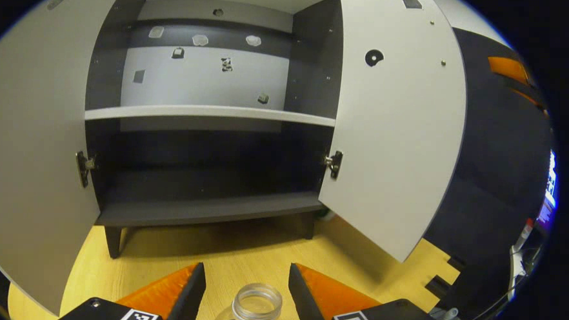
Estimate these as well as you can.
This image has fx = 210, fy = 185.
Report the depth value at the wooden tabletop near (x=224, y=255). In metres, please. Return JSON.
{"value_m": 0.367}

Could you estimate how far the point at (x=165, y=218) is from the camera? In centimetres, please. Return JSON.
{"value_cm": 27.4}

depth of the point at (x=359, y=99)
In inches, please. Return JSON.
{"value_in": 13.7}

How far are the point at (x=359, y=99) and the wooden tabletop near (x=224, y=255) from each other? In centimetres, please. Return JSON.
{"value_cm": 43.3}

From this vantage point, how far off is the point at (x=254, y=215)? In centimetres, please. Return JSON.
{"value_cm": 34.5}

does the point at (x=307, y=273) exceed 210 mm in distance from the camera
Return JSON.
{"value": false}

